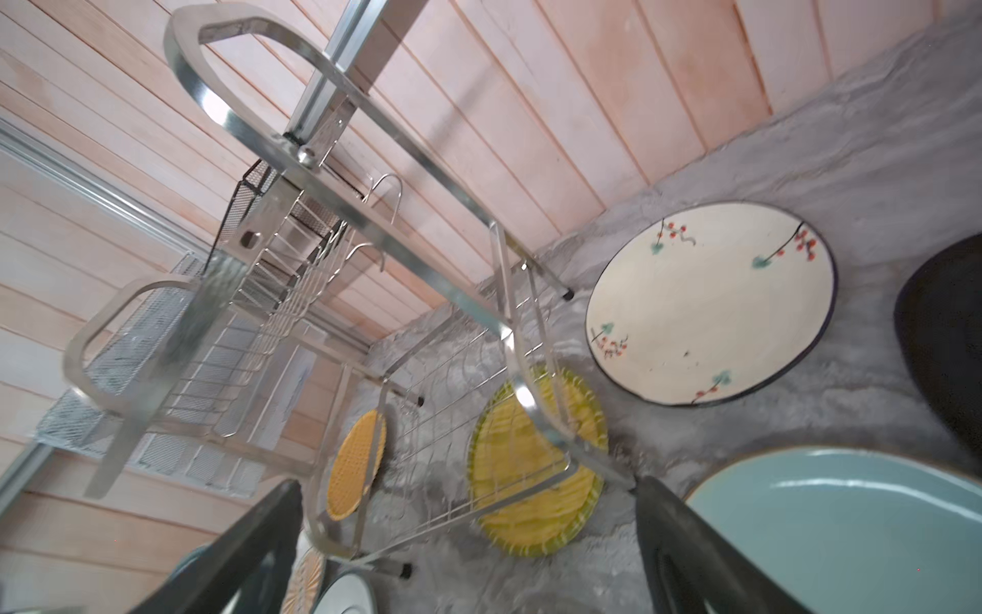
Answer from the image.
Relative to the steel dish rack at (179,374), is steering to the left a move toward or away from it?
toward
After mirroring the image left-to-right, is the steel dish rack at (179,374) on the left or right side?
right
